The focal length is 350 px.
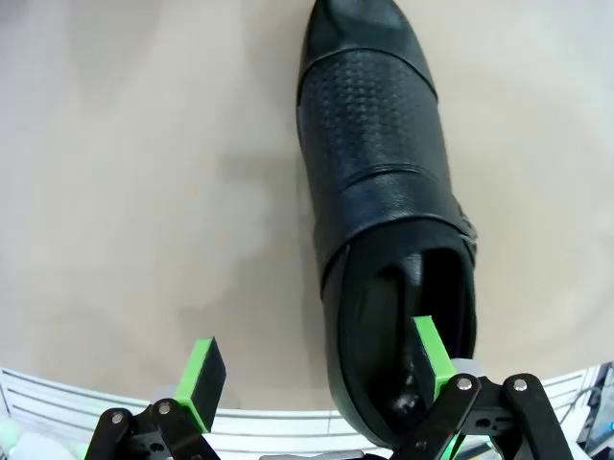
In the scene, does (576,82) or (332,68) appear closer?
(332,68)

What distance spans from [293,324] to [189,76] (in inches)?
6.74

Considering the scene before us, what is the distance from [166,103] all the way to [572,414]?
76.6 centimetres

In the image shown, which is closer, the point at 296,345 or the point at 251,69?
the point at 251,69

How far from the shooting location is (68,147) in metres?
0.184

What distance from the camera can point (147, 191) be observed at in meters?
0.197

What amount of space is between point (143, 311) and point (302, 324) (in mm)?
106

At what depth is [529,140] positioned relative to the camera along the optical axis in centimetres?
22.8

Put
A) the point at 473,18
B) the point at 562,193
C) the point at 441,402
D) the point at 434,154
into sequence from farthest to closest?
the point at 562,193 → the point at 473,18 → the point at 434,154 → the point at 441,402

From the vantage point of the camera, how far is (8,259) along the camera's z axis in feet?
0.610

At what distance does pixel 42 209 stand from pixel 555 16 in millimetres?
452

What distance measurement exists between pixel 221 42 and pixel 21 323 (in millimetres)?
248

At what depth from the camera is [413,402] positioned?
14.9cm

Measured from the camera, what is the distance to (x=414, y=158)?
5.70 inches

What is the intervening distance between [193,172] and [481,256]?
206 mm

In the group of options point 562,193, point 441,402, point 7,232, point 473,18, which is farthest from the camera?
point 562,193

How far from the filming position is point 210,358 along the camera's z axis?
0.419 feet

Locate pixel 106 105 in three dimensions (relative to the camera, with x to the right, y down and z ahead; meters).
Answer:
(-0.129, -0.083, 0.185)

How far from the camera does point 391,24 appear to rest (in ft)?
0.546

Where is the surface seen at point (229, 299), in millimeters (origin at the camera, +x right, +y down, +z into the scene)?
(-50, 40, 214)

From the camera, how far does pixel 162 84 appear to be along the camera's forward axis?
0.189m

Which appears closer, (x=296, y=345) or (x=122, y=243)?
(x=122, y=243)

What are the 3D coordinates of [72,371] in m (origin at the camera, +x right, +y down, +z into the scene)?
(-0.177, 0.102, 0.204)
